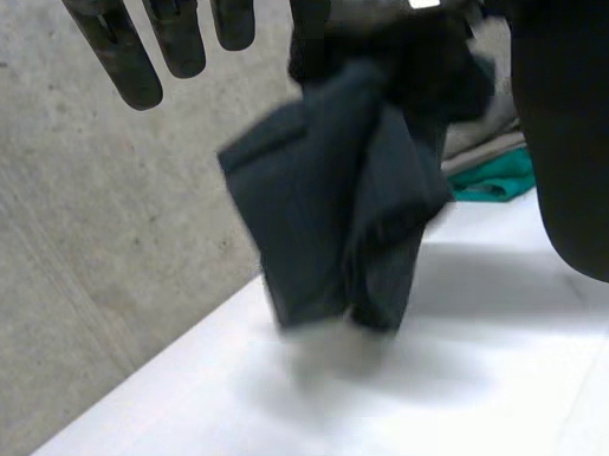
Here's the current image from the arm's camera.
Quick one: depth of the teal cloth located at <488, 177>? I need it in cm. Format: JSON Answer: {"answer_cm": 58.6}
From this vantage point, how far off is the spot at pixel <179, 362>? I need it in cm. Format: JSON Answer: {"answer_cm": 61.2}
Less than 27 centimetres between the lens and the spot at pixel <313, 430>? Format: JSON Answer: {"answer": false}
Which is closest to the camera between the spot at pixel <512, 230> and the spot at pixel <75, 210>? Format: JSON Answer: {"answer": "spot at pixel <512, 230>"}
